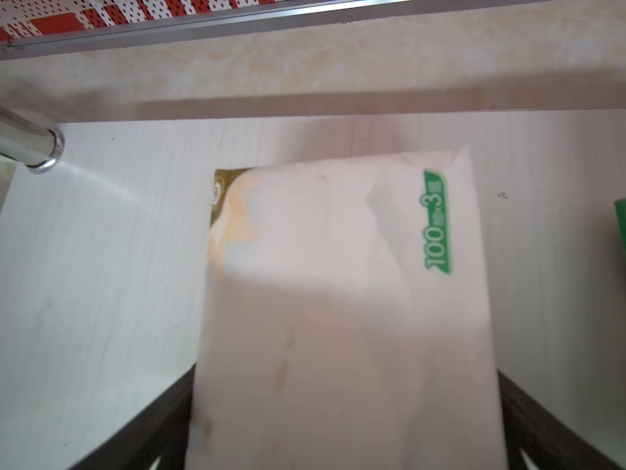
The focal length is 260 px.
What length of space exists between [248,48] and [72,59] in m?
0.22

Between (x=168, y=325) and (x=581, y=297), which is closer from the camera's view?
(x=581, y=297)

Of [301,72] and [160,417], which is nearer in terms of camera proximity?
[160,417]

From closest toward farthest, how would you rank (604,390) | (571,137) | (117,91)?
1. (604,390)
2. (571,137)
3. (117,91)

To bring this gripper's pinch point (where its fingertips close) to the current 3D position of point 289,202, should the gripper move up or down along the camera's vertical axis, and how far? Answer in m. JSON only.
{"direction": "up", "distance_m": 0.058}

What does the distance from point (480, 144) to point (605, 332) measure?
90 mm

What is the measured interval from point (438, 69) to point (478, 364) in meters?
0.23

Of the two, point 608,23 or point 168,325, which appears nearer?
point 168,325

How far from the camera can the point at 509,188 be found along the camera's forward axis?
11.6 cm

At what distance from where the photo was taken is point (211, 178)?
0.16 metres

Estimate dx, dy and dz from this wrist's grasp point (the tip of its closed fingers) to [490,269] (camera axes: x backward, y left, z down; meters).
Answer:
(-0.015, -0.070, -0.035)

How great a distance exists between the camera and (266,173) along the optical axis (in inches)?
3.17

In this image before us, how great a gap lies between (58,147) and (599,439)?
12.83 inches

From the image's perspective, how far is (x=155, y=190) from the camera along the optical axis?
0.17 metres

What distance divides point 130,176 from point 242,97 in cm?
12.5

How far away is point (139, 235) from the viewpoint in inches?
6.51

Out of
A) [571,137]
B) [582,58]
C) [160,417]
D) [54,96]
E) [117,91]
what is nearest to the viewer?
[160,417]

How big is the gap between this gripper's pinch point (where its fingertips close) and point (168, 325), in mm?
100

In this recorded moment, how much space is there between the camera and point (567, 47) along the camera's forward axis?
186mm

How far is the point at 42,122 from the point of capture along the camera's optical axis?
0.19 m

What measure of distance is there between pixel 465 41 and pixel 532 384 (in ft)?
0.79

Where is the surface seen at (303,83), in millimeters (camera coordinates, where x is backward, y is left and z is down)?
(-240, 7, -129)

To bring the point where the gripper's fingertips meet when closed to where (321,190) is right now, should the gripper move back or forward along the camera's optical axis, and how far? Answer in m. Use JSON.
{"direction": "back", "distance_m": 0.020}

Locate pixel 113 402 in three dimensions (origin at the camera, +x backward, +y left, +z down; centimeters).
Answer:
(-14.6, 10.2, 8.0)

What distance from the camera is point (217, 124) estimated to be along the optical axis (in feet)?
0.55

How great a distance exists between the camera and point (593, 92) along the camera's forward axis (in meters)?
0.17

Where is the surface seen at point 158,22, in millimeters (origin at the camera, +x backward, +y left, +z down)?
(-338, 188, -244)
